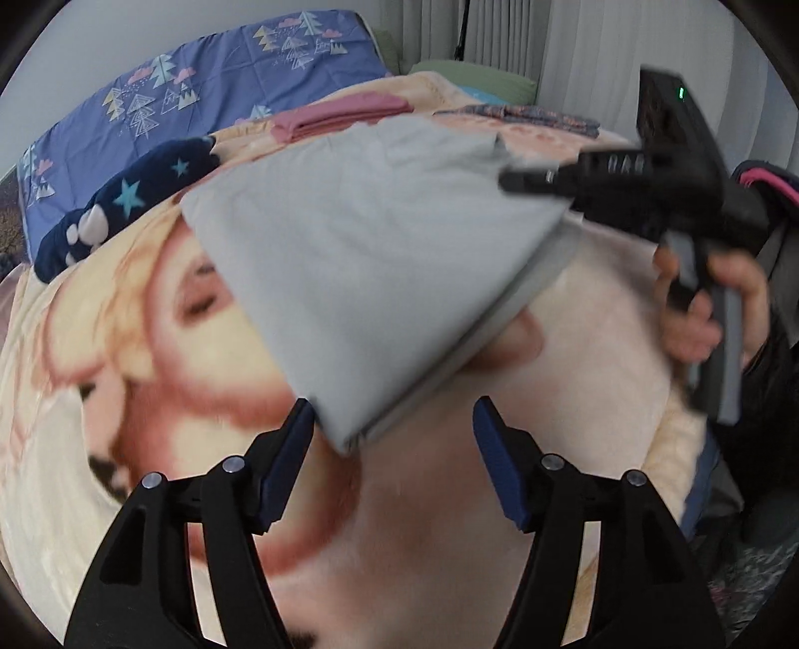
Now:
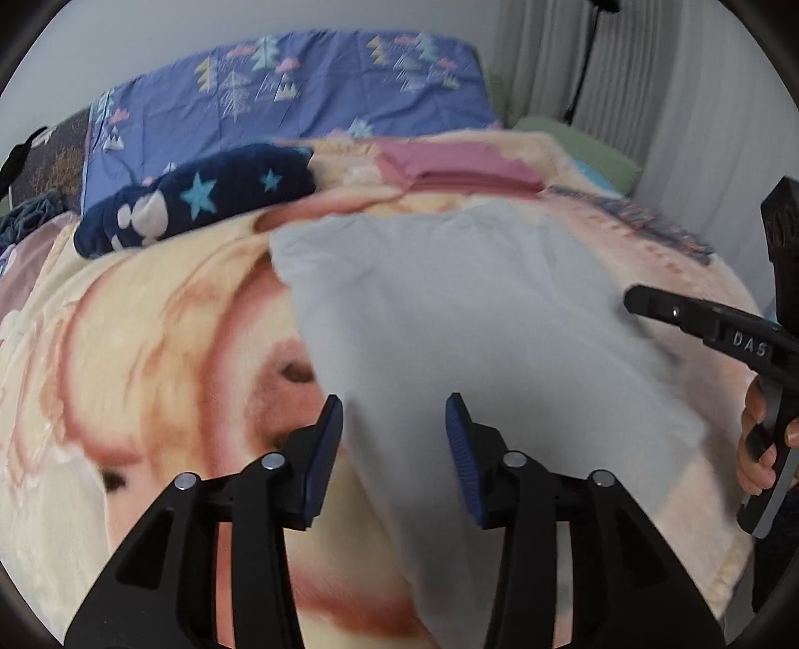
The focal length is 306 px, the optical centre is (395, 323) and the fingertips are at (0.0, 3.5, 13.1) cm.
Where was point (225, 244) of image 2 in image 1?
[153, 219]
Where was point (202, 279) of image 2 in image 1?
[139, 244]
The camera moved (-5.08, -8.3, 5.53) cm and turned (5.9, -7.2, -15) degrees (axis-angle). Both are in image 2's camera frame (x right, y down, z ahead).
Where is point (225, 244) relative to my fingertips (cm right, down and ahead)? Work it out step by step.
In image 1: (153, 219)
Lens distortion: too large to triangulate
Estimated depth: about 24.0 cm
Right of the camera: about -15.4 cm
Down from the camera: about -7.2 cm
From the fingertips = (right, down, depth) - fingertips = (-15.4, -7.2, 24.0) - (0.0, 3.5, 13.1) = (-15.4, -10.7, 10.9) cm
If I closed now, would that point be between the fingertips? no
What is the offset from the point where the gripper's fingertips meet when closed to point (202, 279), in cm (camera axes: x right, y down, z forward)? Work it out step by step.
In image 1: (139, 244)
Lens distortion: too large to triangulate
Estimated depth: about 20.9 cm
Right of the camera: about -15.5 cm
Down from the camera: about -3.5 cm
From the fingertips = (right, down, depth) - fingertips = (-15.5, -3.5, 20.9) - (0.0, 3.5, 13.1) = (-15.5, -7.0, 7.8) cm
If I closed now, would that point be between the fingertips? no
